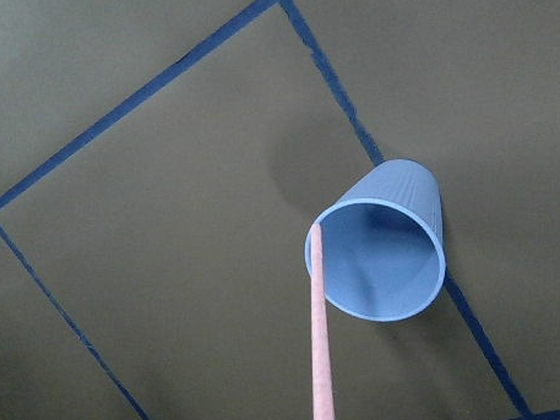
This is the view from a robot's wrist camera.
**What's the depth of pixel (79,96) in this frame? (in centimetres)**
48.8 cm

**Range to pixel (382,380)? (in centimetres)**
49.8 cm

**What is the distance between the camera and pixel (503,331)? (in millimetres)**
438 mm

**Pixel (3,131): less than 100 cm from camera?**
yep

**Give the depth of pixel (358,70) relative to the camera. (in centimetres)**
39.6 cm

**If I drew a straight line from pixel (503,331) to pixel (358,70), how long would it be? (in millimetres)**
229 mm

